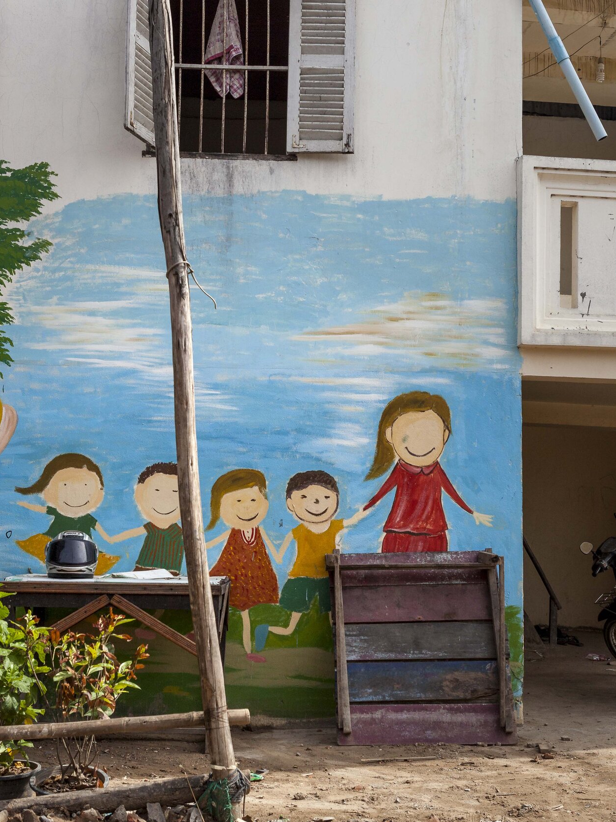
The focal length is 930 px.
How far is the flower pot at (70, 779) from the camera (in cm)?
451.6
